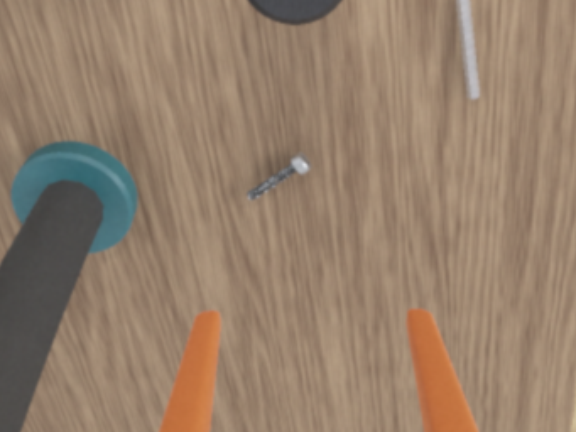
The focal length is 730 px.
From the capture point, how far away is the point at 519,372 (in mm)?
649

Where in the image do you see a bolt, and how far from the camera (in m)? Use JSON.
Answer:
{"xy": [286, 172], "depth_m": 0.531}

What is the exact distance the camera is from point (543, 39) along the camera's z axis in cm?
47.9

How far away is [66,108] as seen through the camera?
52.0cm

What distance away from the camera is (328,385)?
0.666 m

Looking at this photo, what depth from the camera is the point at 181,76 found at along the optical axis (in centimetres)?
50.3

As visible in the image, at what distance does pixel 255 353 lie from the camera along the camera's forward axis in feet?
2.122

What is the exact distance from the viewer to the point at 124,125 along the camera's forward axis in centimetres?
52.6
